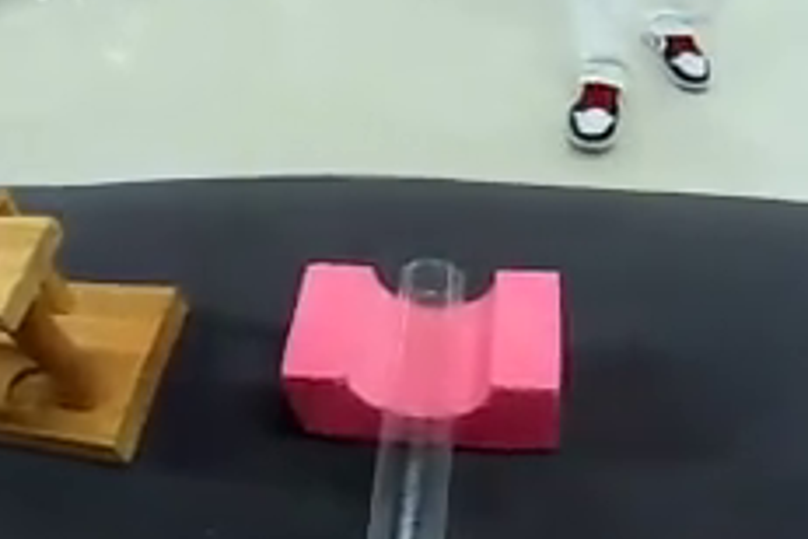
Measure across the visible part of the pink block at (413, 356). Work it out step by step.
True span ≈ 7.7 cm
Opposite edges: (288, 352), (561, 362)
Span in pixels = sqrt((561 - 288)^2 + (362 - 352)^2) = 273 px
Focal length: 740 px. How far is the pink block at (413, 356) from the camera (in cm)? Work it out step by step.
Depth = focal length * true span / span in pixels = 740 * 7.7 / 273 = 20.9 cm
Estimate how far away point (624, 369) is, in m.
0.241
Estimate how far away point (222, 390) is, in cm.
25.3
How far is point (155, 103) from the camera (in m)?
1.755
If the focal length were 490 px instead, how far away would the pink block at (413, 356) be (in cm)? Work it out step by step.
Depth = focal length * true span / span in pixels = 490 * 7.7 / 273 = 13.8 cm
